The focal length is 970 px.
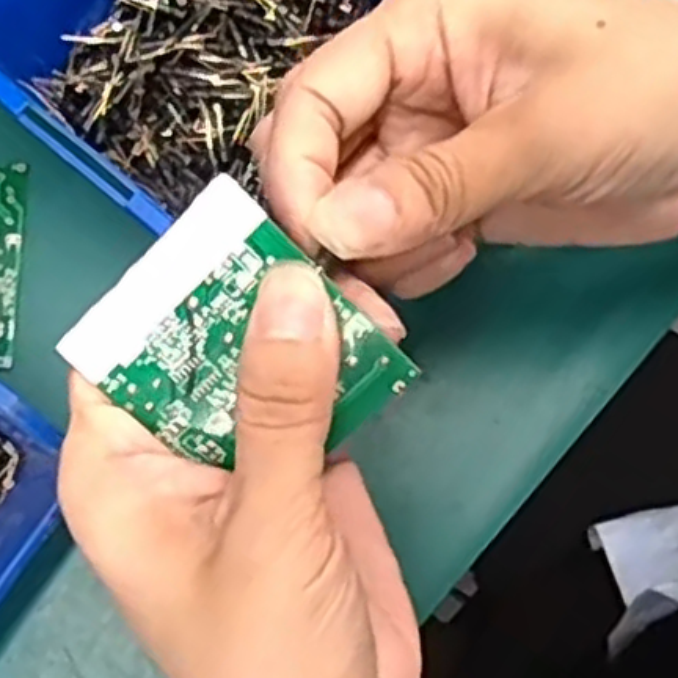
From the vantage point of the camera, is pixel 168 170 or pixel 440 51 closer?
pixel 440 51

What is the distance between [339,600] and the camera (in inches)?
7.16

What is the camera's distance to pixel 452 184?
20.2 centimetres

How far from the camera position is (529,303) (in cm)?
31.6

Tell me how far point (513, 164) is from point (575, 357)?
12.4cm

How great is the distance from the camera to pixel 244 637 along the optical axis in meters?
0.18

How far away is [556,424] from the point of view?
30.9cm

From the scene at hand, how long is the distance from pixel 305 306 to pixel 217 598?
58 millimetres

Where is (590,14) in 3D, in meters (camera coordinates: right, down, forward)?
(0.052, -0.067, 0.206)

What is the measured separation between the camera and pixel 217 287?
0.20m

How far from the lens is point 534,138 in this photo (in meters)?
0.20

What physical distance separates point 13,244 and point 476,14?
6.61 inches

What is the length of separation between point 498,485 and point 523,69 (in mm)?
140

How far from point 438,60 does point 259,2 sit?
0.10 m

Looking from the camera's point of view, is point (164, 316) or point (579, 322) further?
point (579, 322)

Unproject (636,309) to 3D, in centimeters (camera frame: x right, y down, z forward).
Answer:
(9.1, -0.9, 30.8)

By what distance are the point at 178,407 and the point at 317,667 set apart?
0.06m

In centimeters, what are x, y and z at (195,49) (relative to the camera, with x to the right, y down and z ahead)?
(-4.4, -8.8, 29.4)

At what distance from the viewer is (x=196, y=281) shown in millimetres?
196

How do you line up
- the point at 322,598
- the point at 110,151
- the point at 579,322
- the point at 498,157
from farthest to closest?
the point at 579,322 > the point at 110,151 > the point at 498,157 > the point at 322,598

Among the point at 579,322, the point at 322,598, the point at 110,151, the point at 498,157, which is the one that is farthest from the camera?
the point at 579,322

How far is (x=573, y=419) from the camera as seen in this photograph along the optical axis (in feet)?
1.01

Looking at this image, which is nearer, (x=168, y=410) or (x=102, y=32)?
(x=168, y=410)
